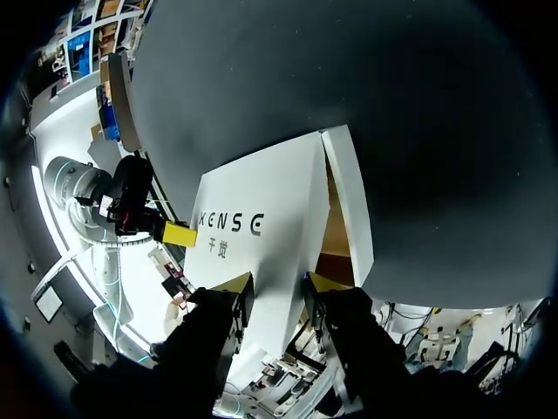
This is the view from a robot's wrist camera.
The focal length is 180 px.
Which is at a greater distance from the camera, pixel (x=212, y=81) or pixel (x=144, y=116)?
Pixel (x=144, y=116)
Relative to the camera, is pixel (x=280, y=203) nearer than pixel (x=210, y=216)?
Yep
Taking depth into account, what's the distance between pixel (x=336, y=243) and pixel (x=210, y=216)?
5.8 inches
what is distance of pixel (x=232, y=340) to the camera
2.4 inches
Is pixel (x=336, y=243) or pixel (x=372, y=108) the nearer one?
Pixel (x=372, y=108)
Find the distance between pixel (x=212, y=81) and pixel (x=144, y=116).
18.5 inches
